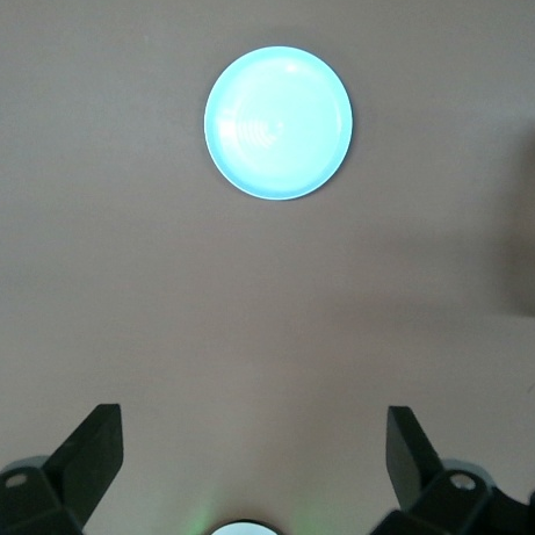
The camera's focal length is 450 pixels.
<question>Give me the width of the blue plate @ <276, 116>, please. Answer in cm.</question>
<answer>It measures about 18.5 cm.</answer>
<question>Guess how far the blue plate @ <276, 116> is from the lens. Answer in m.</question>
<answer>The depth is 0.568 m.</answer>
